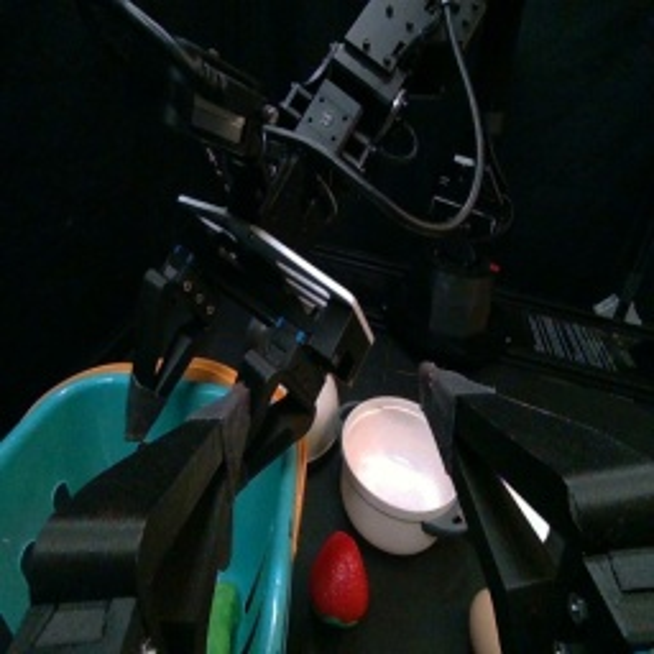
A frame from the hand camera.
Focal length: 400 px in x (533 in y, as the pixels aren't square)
- viewer distance to the surface at [85, 553]: 6.9 cm
- red strawberry position in the image: [341, 583]
- the surface at [75, 619] → the surface at [100, 570] length: 0.7 cm
